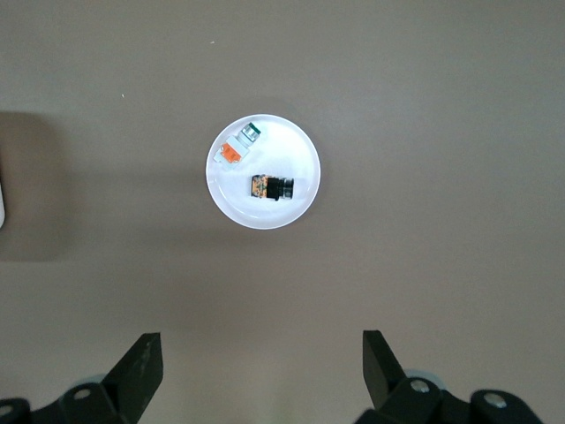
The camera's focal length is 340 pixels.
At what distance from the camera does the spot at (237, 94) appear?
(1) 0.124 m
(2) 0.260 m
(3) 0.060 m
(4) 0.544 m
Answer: 4
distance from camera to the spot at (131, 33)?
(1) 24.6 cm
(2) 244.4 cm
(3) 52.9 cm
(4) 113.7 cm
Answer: 3
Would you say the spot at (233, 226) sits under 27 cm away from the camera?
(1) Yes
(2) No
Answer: 2
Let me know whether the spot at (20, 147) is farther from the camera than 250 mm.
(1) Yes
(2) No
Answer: 1
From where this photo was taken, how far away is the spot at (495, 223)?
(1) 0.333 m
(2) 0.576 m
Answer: 2
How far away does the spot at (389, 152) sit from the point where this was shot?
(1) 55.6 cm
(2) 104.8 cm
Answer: 1
